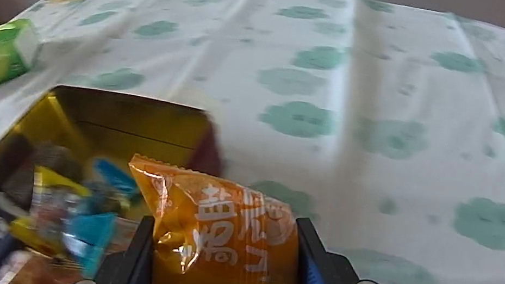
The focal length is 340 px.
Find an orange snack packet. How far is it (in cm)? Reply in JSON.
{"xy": [223, 241], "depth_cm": 9.1}
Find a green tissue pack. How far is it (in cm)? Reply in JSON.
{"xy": [2, 53], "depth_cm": 39.3}
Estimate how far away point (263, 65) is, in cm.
34.5
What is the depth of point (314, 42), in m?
0.367
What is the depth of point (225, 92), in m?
0.321
